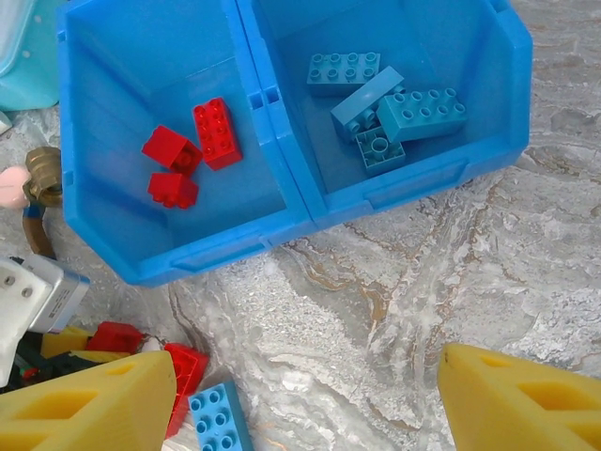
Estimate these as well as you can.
From the camera's perspective, is 'to the right of the light blue lego seen at [222, 429]' a wrong description of where the brass fitting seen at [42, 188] is?
[A] no [B] yes

B

Suppose someone nudged the brass fitting closer to the gripper. In the camera's view, would it shift left or right?
[A] right [B] left

A

If you ran np.fliplr on the photo, which side would the bright blue bin seen at [141, 61] appear on, right or left?
[A] right [B] left

A

